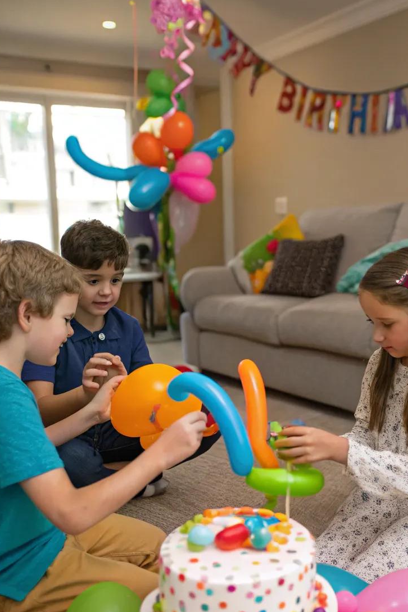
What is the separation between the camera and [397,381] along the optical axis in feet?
5.31

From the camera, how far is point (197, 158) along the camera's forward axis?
409 cm

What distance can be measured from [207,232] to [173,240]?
3.24ft

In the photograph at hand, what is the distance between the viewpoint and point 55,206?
5.72 meters

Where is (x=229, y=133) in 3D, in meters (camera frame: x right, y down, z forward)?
(0.17, -1.13, 4.25)

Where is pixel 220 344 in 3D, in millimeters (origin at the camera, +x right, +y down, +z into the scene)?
(95, 224, 3743)

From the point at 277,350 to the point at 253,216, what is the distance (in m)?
2.49

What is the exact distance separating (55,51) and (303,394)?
12.6 feet

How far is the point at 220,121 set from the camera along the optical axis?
5.90 m

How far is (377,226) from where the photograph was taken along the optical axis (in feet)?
11.7

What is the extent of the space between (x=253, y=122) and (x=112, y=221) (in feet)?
5.12

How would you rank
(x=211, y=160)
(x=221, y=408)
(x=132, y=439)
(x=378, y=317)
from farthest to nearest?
1. (x=211, y=160)
2. (x=132, y=439)
3. (x=378, y=317)
4. (x=221, y=408)

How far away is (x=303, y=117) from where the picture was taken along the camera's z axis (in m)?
4.88

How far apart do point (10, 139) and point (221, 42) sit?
6.82ft

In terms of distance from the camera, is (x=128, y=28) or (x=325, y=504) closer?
(x=325, y=504)

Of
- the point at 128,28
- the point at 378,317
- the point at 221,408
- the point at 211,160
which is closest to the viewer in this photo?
the point at 221,408

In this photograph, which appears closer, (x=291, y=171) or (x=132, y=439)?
(x=132, y=439)

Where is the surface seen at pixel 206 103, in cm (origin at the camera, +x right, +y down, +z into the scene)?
(3, -190, 607)

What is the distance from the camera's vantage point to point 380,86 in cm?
421

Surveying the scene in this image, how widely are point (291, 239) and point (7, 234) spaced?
2769mm

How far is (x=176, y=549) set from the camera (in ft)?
3.29

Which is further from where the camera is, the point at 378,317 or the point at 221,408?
the point at 378,317

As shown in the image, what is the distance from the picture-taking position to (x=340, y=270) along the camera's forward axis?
3.67 meters
